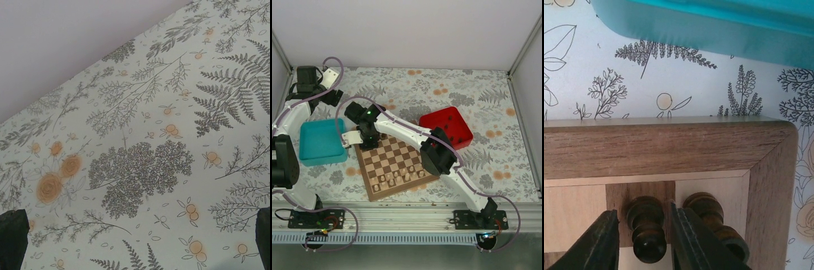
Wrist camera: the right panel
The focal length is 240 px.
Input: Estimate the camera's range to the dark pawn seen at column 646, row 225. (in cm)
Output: 8.9 centimeters
